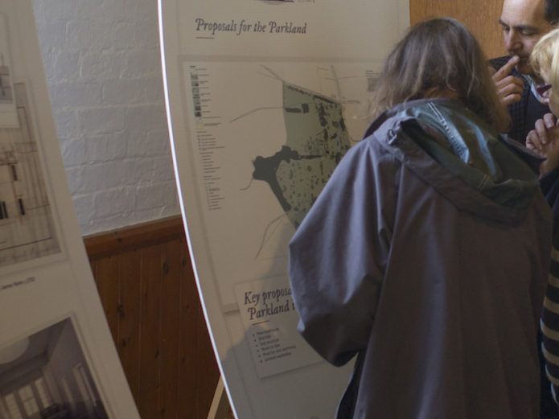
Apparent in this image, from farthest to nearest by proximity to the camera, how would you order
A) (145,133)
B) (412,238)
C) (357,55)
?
(145,133), (357,55), (412,238)

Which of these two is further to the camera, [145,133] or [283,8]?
[145,133]

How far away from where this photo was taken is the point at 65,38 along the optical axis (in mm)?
2315

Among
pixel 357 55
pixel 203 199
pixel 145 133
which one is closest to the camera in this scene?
pixel 203 199

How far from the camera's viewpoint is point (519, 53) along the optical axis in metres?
2.19

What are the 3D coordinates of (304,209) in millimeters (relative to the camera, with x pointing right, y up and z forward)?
(54, 0, 1824)

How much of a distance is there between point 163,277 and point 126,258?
22 centimetres

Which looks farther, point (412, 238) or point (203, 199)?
point (203, 199)

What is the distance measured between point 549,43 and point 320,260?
2.23ft

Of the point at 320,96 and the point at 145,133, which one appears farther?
the point at 145,133

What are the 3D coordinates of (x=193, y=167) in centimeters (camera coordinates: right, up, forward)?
(-17, 8, 164)

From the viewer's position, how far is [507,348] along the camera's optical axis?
139 centimetres

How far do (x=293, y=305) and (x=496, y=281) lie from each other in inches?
21.9

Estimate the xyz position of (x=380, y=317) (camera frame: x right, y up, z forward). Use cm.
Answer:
(16, -17, 131)

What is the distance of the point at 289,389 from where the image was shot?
174 centimetres

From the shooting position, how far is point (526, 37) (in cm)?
218

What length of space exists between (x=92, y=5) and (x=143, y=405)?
1.29m

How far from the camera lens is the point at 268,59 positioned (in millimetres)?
1765

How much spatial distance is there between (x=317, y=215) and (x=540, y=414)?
77 cm

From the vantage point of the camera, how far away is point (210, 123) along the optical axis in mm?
1663

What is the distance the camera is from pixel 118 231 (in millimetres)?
2513

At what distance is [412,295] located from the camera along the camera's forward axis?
1.32 m

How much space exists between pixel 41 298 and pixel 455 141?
2.34 feet
